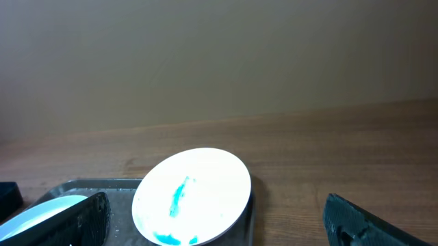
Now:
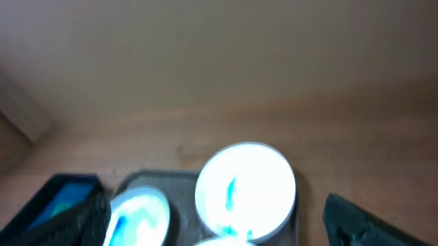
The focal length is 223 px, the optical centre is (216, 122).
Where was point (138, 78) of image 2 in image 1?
[96, 90]
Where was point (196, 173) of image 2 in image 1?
[139, 180]
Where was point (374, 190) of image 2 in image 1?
[334, 191]
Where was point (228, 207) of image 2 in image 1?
[173, 213]
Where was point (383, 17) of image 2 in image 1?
[331, 41]
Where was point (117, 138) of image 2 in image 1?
[59, 153]
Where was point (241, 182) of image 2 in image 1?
[192, 185]
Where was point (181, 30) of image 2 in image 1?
[146, 40]
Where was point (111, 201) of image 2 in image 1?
[23, 213]
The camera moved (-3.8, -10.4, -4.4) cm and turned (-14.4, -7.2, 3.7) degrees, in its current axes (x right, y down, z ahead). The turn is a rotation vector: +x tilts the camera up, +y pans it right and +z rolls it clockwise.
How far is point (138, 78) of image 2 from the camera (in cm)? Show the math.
Same point in image 1: (96, 90)
Lens distortion: small
With the camera's turn undone = (96, 90) rotated by (14.4, 7.2, -3.7) degrees = (120, 40)
Disparity in y = 40 - 78 = -38 px
Pixels from centre = 40 - 122 = -82 px
Depth = (focal length * move down - pixels from centre * move ahead) / disparity = (223 * (-10.4) - (-82) * (-4.4)) / (-38) = (-2319.2 - 360.8) / (-38) = -2680 / (-38) = 70.5 cm
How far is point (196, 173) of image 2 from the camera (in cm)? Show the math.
Same point in image 1: (139, 180)
Lens distortion: small
With the camera's turn undone = (139, 180) rotated by (14.4, 7.2, -3.7) degrees = (173, 125)
Disparity in y = 125 - 173 = -48 px
Pixels from centre = 125 - 122 = 3 px
Depth = (focal length * move down - pixels from centre * move ahead) / disparity = (223 * (-10.4) - 3 * (-4.4)) / (-48) = (-2319.2 - (-13.2)) / (-48) = -2306 / (-48) = 48.0 cm
